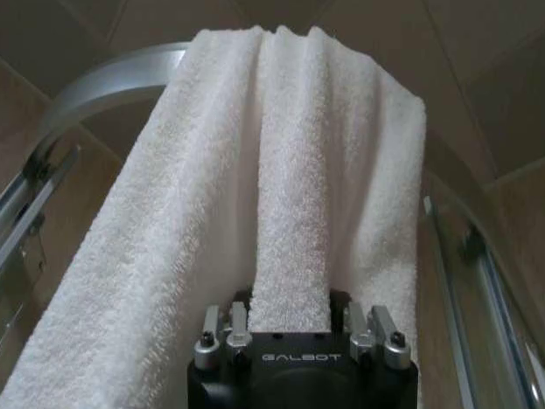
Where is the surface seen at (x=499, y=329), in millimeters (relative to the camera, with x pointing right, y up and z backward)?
(256, -106, -312)

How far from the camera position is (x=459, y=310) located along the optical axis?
316mm

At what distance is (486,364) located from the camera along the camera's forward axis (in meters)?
0.294

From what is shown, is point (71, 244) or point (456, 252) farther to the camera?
point (71, 244)

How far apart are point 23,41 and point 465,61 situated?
107.5 centimetres

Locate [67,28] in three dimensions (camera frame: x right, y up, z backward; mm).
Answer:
(-503, 325, -704)

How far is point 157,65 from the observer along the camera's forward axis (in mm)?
319

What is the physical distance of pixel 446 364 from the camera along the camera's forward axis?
0.680 metres

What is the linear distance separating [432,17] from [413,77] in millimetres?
100

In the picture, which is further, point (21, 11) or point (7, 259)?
point (21, 11)

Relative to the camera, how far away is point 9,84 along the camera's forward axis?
0.792 m

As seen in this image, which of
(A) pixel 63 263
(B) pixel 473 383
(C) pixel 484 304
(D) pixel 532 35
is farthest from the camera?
(A) pixel 63 263

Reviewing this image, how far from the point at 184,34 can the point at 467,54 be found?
630mm

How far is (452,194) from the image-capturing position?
0.338m

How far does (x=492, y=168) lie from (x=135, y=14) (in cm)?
94.9

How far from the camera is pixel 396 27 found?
586 mm

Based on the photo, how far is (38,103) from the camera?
2.720 ft

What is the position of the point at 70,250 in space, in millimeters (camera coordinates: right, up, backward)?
(-544, -93, -768)

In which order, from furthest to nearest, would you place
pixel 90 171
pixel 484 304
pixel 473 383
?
pixel 90 171 → pixel 484 304 → pixel 473 383

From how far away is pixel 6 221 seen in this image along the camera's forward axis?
382 millimetres

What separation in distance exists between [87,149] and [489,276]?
1031mm

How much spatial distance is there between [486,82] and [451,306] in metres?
0.505

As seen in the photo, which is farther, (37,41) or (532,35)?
(37,41)
